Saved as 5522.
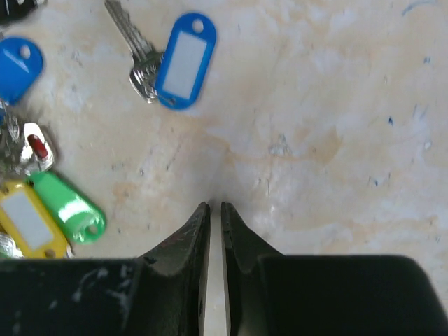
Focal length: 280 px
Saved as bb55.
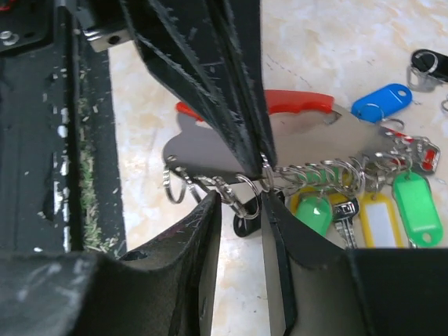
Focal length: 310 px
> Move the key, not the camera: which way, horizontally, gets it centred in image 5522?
right
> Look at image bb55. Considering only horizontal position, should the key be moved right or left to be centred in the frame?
left
